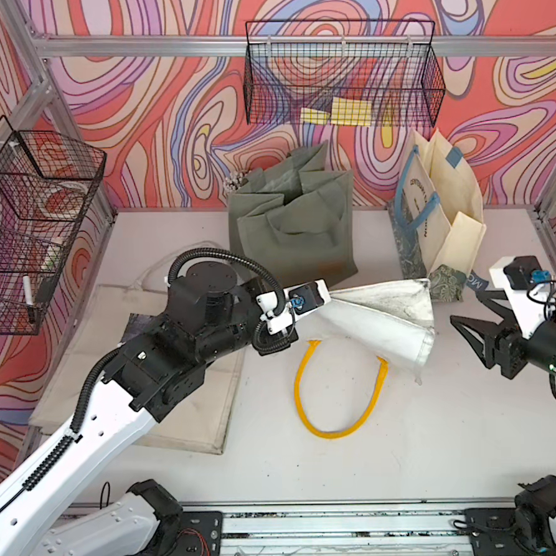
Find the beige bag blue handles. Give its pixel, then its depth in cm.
(438, 222), 92.1 cm
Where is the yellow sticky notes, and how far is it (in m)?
(351, 111), 0.936 m
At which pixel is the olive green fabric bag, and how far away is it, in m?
(291, 214), 0.843 m
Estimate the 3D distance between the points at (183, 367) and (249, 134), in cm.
73.5
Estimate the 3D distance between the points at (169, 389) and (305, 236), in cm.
52.6
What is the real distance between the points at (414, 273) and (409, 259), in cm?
4.3
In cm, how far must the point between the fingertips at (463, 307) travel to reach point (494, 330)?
8.9
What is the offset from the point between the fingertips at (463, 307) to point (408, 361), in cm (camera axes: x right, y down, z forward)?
-6.6, 8.5, 4.4
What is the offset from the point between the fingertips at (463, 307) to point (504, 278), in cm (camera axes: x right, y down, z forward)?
0.9, -4.6, -10.8
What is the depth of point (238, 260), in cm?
45.6
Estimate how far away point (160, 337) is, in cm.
53.3
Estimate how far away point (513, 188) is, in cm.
123.8
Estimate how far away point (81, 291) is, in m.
1.115
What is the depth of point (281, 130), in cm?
109.0
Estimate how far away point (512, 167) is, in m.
1.178
